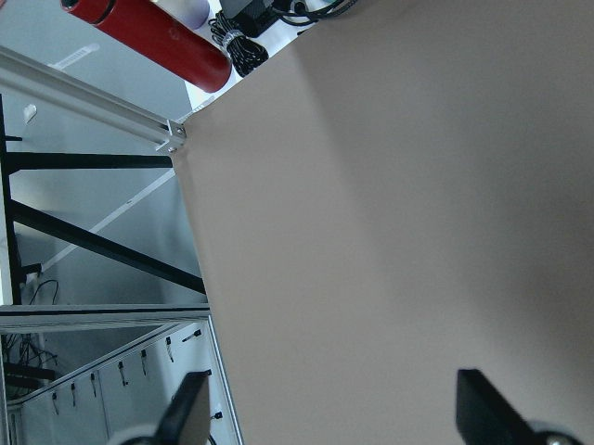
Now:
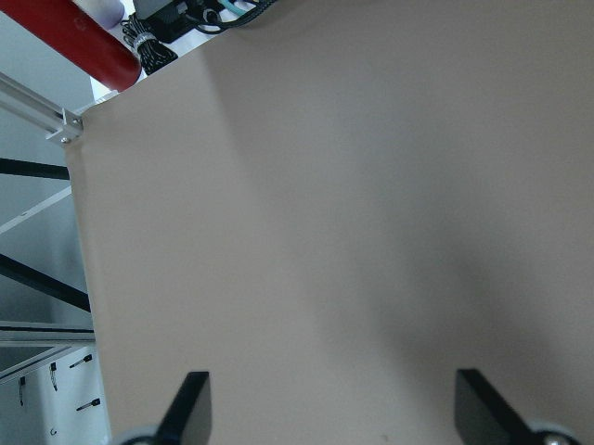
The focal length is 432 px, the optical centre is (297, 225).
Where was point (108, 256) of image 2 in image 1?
[221, 259]
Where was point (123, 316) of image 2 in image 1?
[241, 317]
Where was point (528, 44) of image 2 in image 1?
out of view
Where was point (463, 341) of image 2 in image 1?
out of view
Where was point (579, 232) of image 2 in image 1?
out of view
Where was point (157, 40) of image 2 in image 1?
[244, 36]
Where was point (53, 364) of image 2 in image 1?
[168, 338]
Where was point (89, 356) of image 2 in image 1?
[198, 331]
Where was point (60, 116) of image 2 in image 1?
[166, 127]
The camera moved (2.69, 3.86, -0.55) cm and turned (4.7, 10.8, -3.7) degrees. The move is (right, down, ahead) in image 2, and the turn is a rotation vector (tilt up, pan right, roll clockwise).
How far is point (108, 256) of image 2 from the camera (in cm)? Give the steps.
In image 1: (221, 259)
Lens distortion: small
Corrected for the turn = (221, 259) rotated by (-4.7, -10.8, 3.7) degrees = (128, 290)
Parallax in y = 290 − 256 = 34 px
Pixels from centre = 290 − 225 = 65 px
Depth = (focal length × move down − pixels from centre × move ahead) ÷ parallax = (432 × 3.86 − 65 × (-0.55)) ÷ 34 = (1667.52 − (-35.75)) ÷ 34 = 1703.27 ÷ 34 = 50.1 cm
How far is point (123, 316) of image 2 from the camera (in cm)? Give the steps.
In image 1: (241, 317)
Lens distortion: small
Corrected for the turn = (241, 317) rotated by (-4.7, -10.8, 3.7) degrees = (145, 353)
Parallax in y = 353 − 316 = 37 px
Pixels from centre = 353 − 225 = 128 px
Depth = (focal length × move down − pixels from centre × move ahead) ÷ parallax = (432 × 3.86 − 128 × (-0.55)) ÷ 37 = (1667.52 − (-70.4)) ÷ 37 = 1737.92 ÷ 37 = 47.0 cm
